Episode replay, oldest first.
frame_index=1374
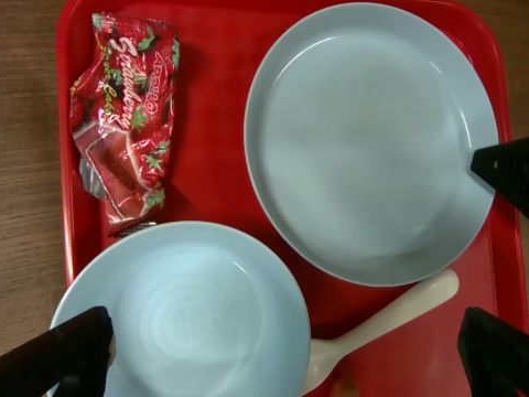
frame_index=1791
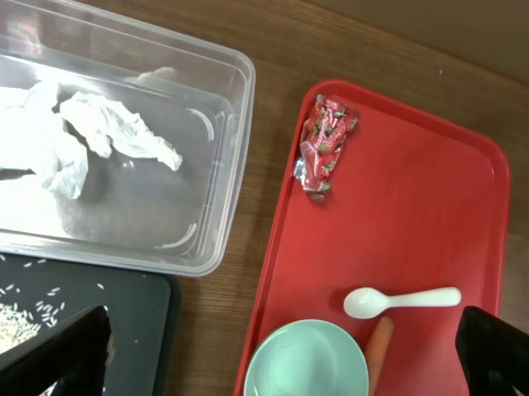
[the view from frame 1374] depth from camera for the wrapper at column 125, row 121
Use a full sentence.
In camera coordinates, the wrapper at column 125, row 121 has a depth of 20.4 cm.

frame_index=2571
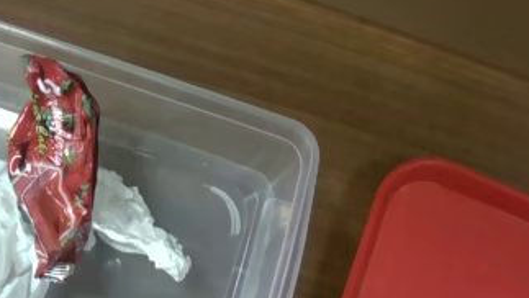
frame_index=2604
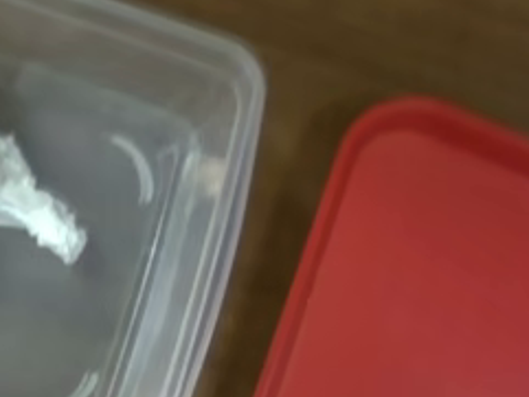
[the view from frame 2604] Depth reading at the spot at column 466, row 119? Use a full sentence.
Along the camera's viewing axis, the spot at column 466, row 119 is 42.0 cm out.

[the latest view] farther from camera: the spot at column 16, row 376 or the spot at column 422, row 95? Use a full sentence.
In terms of distance to the camera, between the spot at column 16, row 376 and the spot at column 422, row 95 the larger belongs to the spot at column 422, row 95.

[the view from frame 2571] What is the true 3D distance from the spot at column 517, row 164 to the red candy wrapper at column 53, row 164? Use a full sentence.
In the real scene, the spot at column 517, row 164 and the red candy wrapper at column 53, row 164 are separated by 35.0 cm, point to point.

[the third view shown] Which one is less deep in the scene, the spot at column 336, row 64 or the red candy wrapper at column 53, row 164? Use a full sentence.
Between the spot at column 336, row 64 and the red candy wrapper at column 53, row 164, the lens is nearest to the red candy wrapper at column 53, row 164.

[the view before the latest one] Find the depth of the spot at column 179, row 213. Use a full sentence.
The distance from the camera to the spot at column 179, row 213 comes out to 36.3 cm.

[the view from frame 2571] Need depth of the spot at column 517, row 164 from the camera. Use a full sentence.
Seen from the camera, the spot at column 517, row 164 lies at a depth of 44.0 cm.

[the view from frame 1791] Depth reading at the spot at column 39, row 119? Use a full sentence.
Looking through the camera, the spot at column 39, row 119 is about 31.9 cm away.

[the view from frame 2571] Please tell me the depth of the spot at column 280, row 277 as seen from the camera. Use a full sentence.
The estimated depth of the spot at column 280, row 277 from the camera is 26.8 cm.

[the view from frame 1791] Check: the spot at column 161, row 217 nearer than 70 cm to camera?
Yes.

